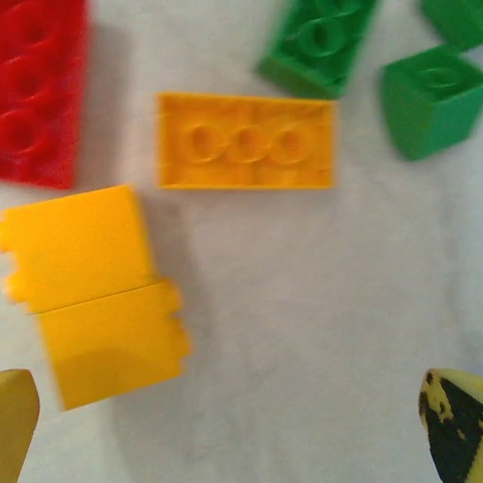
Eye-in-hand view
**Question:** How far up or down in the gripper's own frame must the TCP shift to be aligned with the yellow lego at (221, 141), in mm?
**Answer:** up 44

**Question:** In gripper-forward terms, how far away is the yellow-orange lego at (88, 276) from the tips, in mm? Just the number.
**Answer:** 34

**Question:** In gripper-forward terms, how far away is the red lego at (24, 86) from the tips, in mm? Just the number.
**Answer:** 58

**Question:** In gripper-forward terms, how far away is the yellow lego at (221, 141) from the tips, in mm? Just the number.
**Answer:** 69

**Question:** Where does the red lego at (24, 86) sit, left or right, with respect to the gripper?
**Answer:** left

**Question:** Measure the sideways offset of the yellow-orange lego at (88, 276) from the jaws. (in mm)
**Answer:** left 42

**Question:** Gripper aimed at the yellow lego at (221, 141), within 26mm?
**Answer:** no

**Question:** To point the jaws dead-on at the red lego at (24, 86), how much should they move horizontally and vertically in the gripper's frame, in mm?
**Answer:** left 61, up 63

